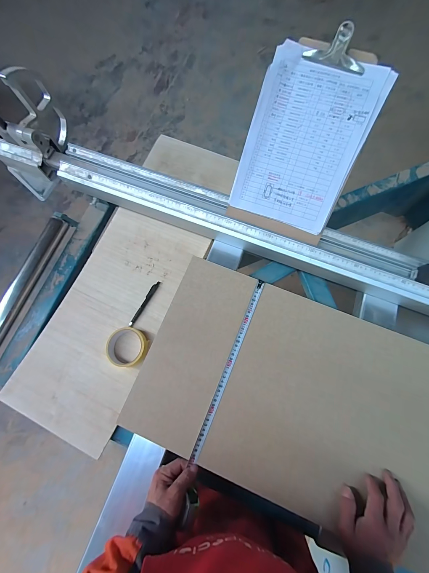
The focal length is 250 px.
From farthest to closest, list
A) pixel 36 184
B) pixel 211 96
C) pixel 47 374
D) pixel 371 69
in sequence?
pixel 211 96
pixel 36 184
pixel 47 374
pixel 371 69

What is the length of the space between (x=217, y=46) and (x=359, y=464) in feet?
9.05

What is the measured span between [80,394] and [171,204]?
19.36 inches

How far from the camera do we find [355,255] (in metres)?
0.53

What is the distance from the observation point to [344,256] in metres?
0.53

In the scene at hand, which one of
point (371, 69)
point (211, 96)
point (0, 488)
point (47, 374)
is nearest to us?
point (371, 69)

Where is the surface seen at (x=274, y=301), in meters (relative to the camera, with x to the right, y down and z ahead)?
(0.135, 0.034, 0.557)

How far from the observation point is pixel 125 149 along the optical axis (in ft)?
6.05

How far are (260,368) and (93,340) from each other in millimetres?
408

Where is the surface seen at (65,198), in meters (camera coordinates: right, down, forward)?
(-1.041, -0.615, 1.714)

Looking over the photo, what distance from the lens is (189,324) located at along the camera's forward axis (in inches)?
21.88

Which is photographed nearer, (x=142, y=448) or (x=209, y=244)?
(x=142, y=448)

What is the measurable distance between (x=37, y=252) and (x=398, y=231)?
1.76 meters

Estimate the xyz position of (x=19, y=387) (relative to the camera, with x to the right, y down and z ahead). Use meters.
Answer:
(-0.458, 0.237, 0.575)

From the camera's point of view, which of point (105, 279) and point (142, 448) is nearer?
point (142, 448)

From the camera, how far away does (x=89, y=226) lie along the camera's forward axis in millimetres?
691

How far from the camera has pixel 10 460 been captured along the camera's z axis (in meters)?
1.32

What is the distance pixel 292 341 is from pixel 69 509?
4.816 feet

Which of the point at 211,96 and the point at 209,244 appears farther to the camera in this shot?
the point at 211,96

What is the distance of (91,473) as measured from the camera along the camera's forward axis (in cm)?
126.4

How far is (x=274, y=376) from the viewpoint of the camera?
52.0 centimetres

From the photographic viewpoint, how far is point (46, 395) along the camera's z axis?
1.849 ft

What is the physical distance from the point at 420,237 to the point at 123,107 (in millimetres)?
2185
